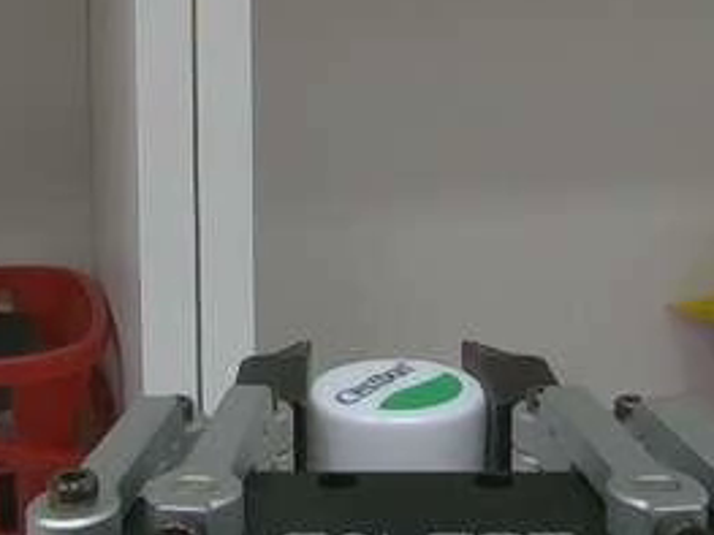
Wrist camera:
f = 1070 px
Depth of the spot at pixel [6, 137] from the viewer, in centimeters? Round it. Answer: Close to 55 cm.
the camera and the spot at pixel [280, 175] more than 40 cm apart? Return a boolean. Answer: True
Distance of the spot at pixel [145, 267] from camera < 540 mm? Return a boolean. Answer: True
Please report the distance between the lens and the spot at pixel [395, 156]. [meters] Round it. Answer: Maybe 0.63 m.
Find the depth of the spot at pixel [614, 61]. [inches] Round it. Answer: It's about 26 in away.
